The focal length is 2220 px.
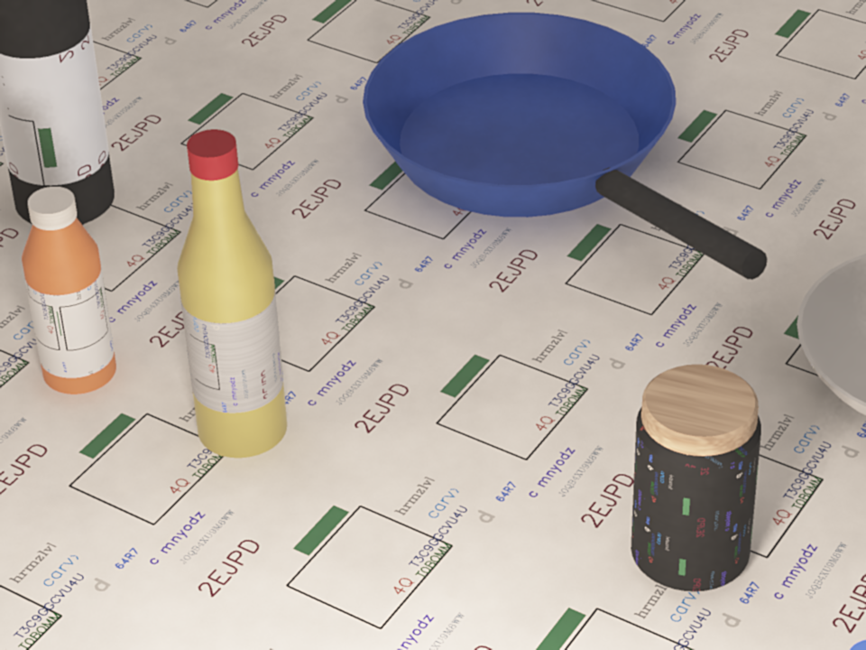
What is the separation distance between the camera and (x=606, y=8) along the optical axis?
188.2 centimetres

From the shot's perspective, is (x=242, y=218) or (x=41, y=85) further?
(x=41, y=85)

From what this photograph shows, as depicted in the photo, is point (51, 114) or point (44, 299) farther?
point (51, 114)

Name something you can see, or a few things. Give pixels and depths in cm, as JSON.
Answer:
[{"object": "jar", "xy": [695, 478], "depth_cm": 129.3}, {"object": "pan", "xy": [536, 123], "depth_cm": 174.6}]

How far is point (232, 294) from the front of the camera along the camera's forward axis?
1377mm

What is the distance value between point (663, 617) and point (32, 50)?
0.60 metres

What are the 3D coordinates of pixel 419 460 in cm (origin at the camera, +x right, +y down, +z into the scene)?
(-0.9, 8.9, 145.8)

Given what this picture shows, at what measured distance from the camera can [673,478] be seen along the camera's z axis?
4.261 feet

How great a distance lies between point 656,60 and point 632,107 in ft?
0.14

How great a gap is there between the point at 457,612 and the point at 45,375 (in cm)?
35.5

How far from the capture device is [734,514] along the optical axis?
4.331ft

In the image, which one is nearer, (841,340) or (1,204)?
(841,340)

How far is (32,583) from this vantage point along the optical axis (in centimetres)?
138.1

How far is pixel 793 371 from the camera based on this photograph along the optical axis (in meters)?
1.52

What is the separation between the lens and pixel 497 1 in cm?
189.5

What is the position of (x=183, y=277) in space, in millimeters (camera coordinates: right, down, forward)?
(-155, -30, 1386)

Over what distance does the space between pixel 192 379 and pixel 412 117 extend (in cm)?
39.7

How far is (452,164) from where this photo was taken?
1.71 meters
